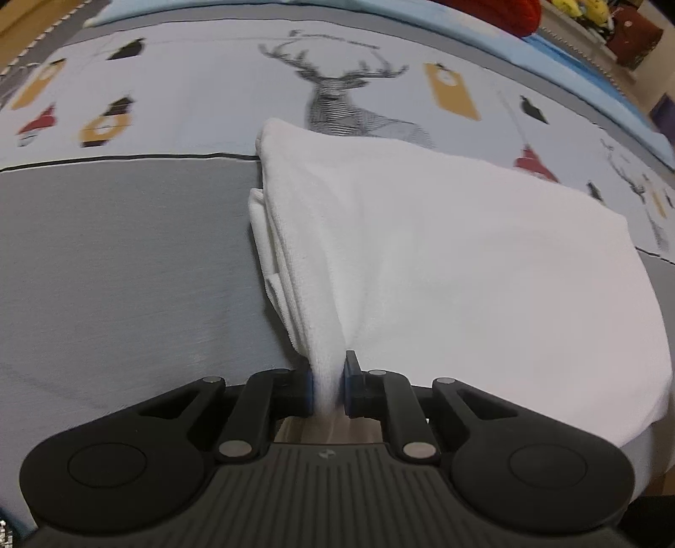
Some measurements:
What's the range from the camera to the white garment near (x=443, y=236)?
Around 7.8 inches.
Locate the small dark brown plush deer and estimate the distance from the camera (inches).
I can't see the small dark brown plush deer here.
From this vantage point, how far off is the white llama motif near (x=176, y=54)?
I can't tell, because I don't see any white llama motif.
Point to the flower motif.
I can't tell, because I don't see any flower motif.
